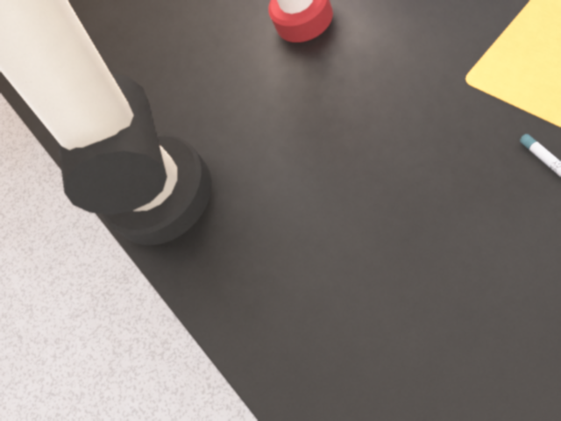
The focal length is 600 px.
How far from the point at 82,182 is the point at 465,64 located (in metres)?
0.397

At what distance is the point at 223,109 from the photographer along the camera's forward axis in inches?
27.43

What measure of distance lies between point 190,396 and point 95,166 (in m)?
0.850

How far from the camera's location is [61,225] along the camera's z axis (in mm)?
1577

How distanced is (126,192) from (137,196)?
12 millimetres

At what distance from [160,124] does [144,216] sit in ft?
0.484

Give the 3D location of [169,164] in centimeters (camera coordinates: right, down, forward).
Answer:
(-11.4, -4.7, 61.6)

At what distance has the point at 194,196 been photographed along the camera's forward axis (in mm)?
614

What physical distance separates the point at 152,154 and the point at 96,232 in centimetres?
105.9

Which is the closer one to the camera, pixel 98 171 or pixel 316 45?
pixel 98 171

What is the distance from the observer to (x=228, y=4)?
0.774 metres

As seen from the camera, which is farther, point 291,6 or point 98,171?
point 291,6

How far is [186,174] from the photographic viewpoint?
2.051ft

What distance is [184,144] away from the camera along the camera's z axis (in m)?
0.645

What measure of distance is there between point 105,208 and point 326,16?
331 millimetres

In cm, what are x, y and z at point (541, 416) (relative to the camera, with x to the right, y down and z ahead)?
(19.9, 15.7, 45.8)

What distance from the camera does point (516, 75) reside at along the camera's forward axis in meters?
0.595

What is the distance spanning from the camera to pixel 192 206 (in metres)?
0.617

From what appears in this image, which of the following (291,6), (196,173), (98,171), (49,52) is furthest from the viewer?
(291,6)

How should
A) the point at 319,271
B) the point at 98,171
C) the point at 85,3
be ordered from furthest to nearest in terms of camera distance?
the point at 85,3 > the point at 319,271 > the point at 98,171

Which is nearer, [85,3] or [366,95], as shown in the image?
[366,95]

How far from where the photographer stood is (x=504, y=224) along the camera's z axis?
1.749 feet

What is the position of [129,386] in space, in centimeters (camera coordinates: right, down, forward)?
(-32.9, 38.3, 130.9)
